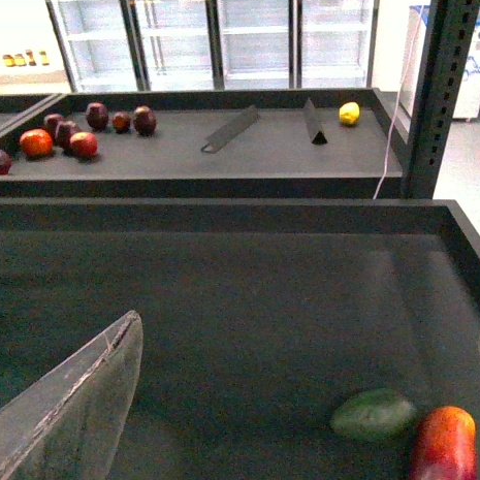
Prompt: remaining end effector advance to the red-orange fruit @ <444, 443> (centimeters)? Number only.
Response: 18.3

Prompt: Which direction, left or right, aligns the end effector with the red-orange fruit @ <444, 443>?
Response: right

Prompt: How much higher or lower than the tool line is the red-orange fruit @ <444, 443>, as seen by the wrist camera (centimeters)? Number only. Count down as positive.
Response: 32.6

